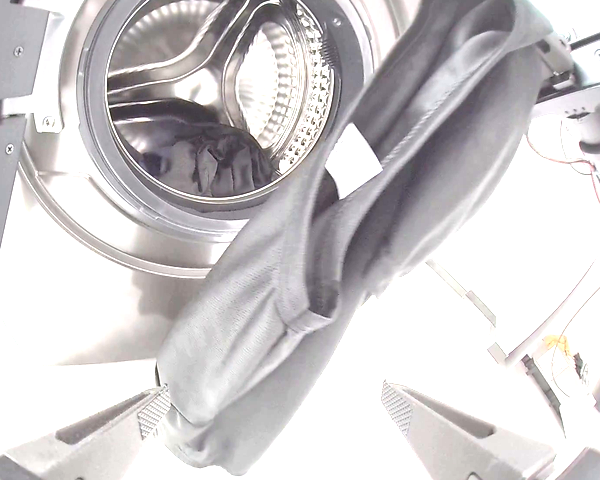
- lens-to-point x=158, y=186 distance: 0.255 meters.
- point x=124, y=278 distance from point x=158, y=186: 0.126 meters.
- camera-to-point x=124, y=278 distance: 0.227 meters.
